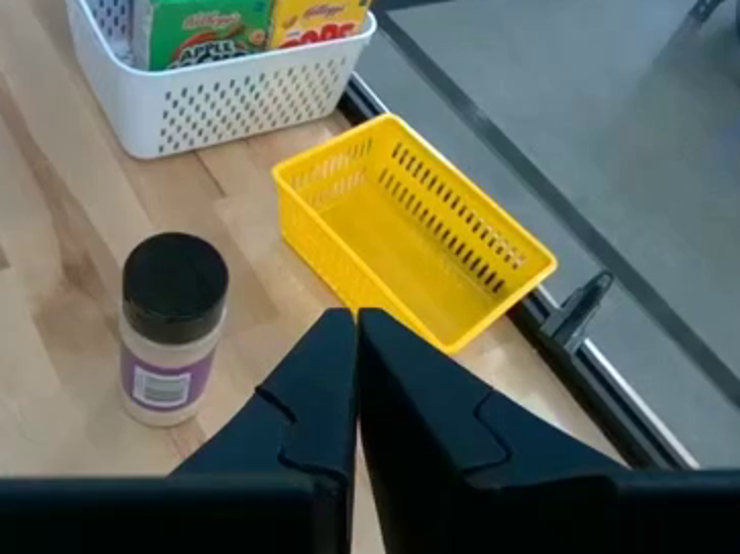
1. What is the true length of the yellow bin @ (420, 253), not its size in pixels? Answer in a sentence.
My estimate is 16.1 cm.
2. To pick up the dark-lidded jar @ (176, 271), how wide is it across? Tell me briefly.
Just about 4.2 cm.
